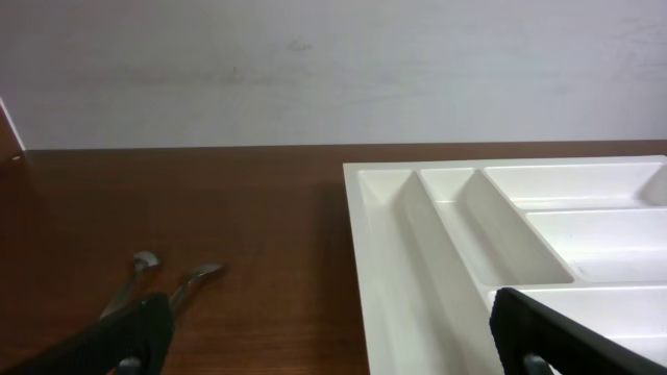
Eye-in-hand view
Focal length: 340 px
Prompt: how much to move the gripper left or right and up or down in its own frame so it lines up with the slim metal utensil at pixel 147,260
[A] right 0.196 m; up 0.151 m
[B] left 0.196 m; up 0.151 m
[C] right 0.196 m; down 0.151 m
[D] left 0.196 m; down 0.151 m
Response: [D] left 0.196 m; down 0.151 m

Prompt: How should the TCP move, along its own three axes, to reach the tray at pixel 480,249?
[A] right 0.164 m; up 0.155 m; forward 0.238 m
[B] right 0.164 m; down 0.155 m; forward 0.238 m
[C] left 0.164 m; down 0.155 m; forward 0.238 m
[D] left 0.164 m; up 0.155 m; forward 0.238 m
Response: [B] right 0.164 m; down 0.155 m; forward 0.238 m

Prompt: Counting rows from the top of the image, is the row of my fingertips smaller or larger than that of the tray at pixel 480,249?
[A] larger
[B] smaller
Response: [A] larger

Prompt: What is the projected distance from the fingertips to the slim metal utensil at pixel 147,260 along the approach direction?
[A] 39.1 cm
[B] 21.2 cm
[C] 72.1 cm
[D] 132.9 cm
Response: [B] 21.2 cm

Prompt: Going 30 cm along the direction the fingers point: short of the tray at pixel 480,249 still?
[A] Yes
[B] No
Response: [B] No

